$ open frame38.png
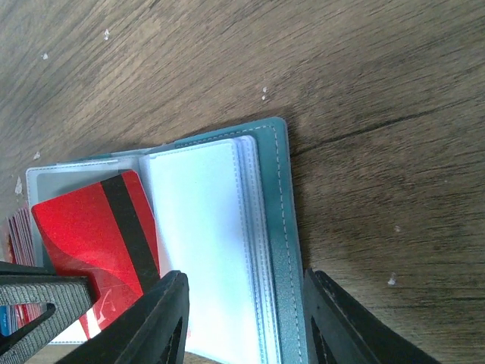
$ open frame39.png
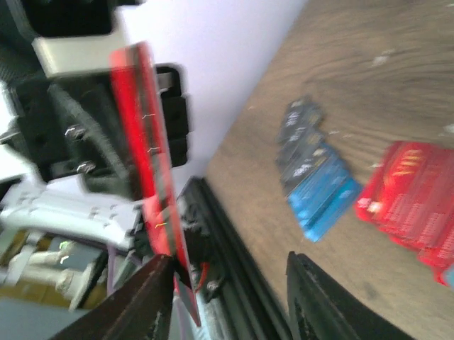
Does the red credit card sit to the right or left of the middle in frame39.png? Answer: right
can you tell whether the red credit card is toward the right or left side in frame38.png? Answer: left
